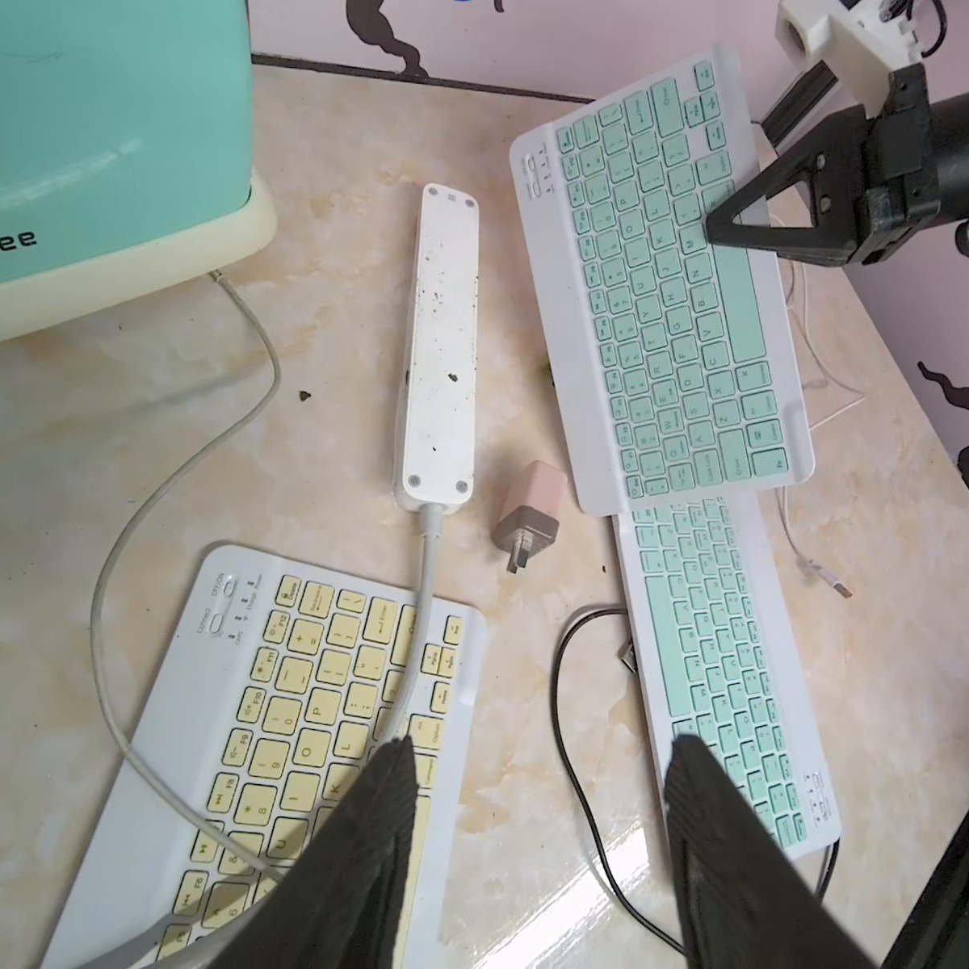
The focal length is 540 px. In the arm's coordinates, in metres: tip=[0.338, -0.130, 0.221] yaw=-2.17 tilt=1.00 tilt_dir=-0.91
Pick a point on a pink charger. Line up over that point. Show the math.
Pink charger: pixel (528, 512)
Going straight down, the gripper lands at: (350, 758)
Error right in the image ≈ 0.076 m
Error up in the image ≈ 0.118 m
Image right, in the arm's axes = (cos(yaw), sin(yaw)) = (cos(-2.17), sin(-2.17)) = (-0.564, -0.826)
Image up, in the arm's axes = (-sin(yaw), cos(yaw)) = (0.826, -0.564)
Move = error right · image right + error up · image up = 0.076 · (-0.564, -0.826) + 0.118 · (0.826, -0.564) = (0.055, -0.129) m
New position = tip + move = (0.338, -0.130) + (0.055, -0.129) = (0.393, -0.259) m
Length of the move = √(0.055² + (-0.129)²) = 0.140 m
Lined up before moving (within 0.02 m)? 0.140 ≥ 0.02, so no
